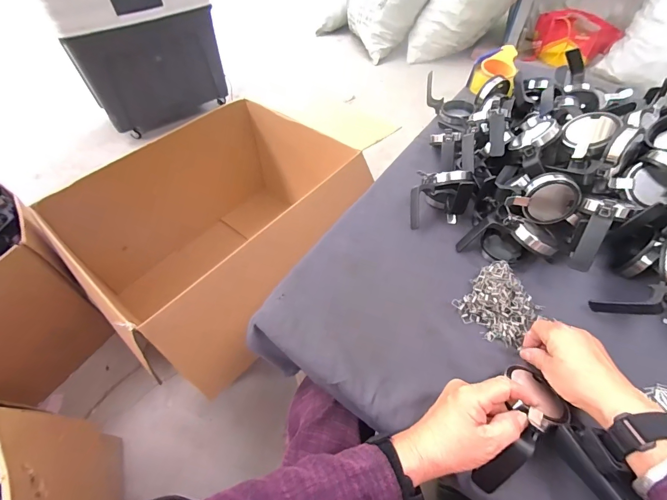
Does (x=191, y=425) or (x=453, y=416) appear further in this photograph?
(x=191, y=425)

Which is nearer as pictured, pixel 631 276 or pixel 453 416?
pixel 453 416

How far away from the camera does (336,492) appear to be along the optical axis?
0.938ft

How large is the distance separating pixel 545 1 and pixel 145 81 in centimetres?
228.1

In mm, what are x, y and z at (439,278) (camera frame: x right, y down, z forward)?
(154, 41, 480)

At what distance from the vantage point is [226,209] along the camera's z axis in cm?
124.7

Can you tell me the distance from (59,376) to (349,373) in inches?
33.62

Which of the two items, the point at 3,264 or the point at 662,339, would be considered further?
the point at 3,264

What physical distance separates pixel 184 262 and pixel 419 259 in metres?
0.944

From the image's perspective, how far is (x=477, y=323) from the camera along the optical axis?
0.436 meters

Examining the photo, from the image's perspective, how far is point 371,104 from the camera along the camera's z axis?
5.526ft

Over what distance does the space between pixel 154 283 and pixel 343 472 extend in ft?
3.298

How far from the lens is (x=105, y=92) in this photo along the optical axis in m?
1.299

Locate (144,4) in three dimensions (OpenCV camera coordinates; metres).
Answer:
(-0.690, -0.896, 1.210)

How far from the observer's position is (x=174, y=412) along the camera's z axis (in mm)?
814

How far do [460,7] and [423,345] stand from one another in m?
1.941

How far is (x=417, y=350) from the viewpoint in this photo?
41.3 centimetres

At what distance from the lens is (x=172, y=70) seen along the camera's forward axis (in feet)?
4.704

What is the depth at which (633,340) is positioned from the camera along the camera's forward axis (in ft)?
1.395

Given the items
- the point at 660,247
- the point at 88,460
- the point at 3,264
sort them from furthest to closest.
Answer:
the point at 3,264 → the point at 88,460 → the point at 660,247

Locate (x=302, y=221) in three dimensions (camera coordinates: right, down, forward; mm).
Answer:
(-69, -65, 749)

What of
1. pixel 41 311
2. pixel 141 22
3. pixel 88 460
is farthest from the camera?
pixel 141 22

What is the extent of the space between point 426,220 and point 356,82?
5.231 feet
